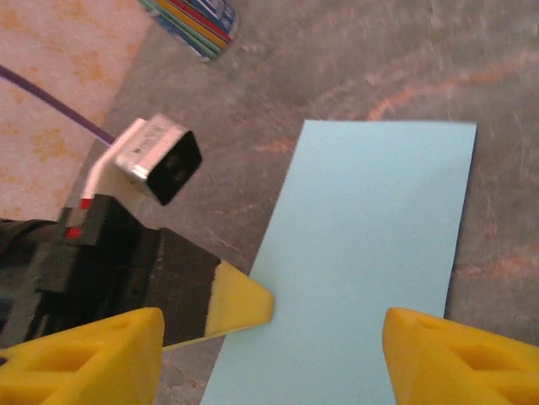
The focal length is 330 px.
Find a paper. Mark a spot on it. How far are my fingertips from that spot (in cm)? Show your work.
Where the fingertips would meet: at (274, 323), depth ≈ 9.3 cm
Paper: at (360, 240), depth ≈ 18.8 cm
Forward = object depth − fingertip depth = 18.8 − 9.3 = 9.5 cm
Right of the fingertips ≈ 4.9 cm
Down from the fingertips ≈ -1.2 cm
Straight-line distance = √(forward² + right² + down²) = √(9.5² + 4.9² + (-1.2)²) = 10.8 cm
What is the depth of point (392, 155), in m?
0.192
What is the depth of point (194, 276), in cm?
15.7
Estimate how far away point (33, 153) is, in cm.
50.5
